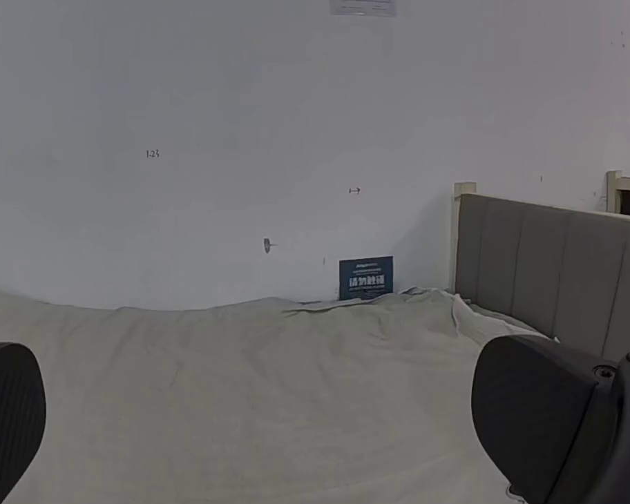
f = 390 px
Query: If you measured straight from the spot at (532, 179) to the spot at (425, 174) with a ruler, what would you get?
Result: 0.450 metres
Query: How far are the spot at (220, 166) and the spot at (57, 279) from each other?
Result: 0.662 metres
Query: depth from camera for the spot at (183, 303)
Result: 1.181 metres
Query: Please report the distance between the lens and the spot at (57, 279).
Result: 1.098 metres
